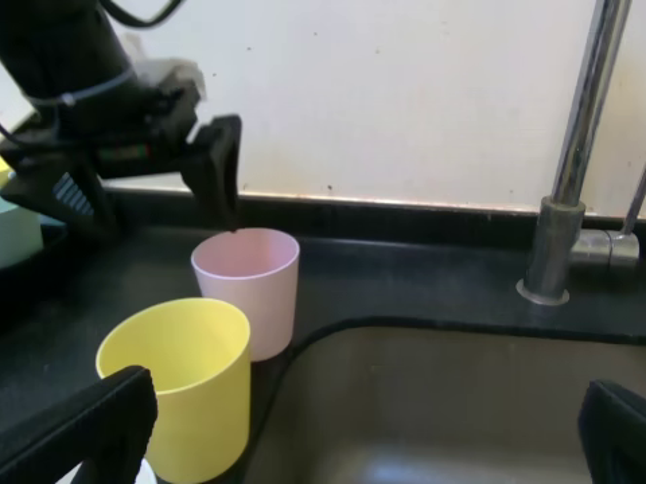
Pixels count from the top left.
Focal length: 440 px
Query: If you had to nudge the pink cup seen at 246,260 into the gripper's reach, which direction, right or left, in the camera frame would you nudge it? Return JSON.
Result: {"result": "right"}
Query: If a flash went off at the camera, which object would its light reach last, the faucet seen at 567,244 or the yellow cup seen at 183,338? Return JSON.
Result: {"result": "the faucet"}
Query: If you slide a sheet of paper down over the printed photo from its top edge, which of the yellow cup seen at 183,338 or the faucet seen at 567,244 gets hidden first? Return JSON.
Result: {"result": "the faucet"}
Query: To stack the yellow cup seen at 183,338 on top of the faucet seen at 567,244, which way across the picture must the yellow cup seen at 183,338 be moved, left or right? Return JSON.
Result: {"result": "right"}
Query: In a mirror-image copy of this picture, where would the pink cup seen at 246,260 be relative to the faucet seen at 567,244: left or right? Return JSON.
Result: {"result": "right"}
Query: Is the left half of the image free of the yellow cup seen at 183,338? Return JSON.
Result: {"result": "no"}
